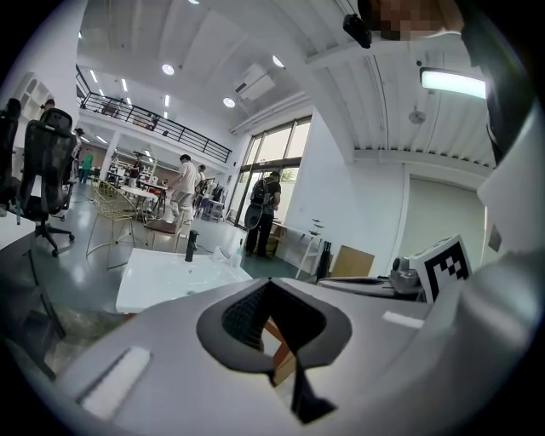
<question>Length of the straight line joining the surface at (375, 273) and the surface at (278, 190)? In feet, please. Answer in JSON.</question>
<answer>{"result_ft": 7.1}</answer>
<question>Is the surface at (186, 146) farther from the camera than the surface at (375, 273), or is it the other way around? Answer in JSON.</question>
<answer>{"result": "surface at (186, 146)"}</answer>
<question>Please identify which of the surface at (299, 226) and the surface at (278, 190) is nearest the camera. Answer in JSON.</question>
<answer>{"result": "surface at (278, 190)"}</answer>
